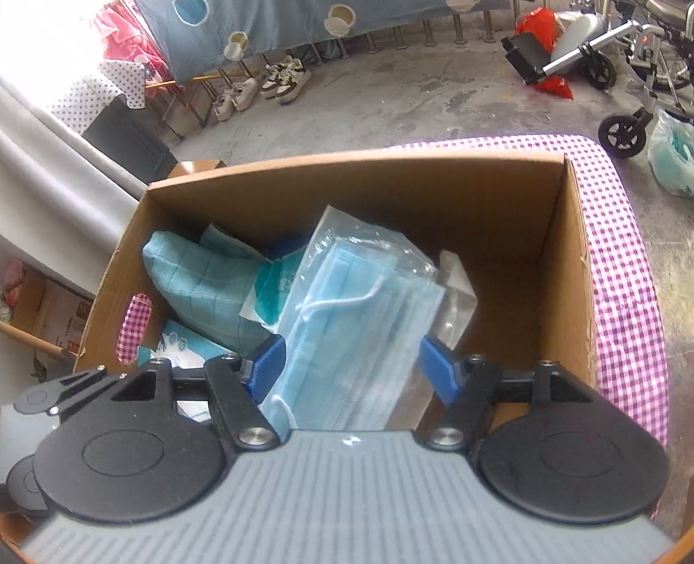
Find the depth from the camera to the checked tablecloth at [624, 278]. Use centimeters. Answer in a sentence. The camera is separated from the checked tablecloth at [624, 278] by 22 cm.
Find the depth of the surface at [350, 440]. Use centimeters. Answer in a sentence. The camera is separated from the surface at [350, 440] by 6 cm.
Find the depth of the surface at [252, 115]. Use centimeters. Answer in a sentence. The camera is separated from the surface at [252, 115] by 146 cm.
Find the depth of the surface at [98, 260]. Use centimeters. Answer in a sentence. The camera is separated from the surface at [98, 260] by 106 cm.
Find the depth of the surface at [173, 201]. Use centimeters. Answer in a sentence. The camera is separated from the surface at [173, 201] by 29 cm.
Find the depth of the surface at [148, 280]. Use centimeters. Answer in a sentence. The camera is separated from the surface at [148, 280] by 30 cm.
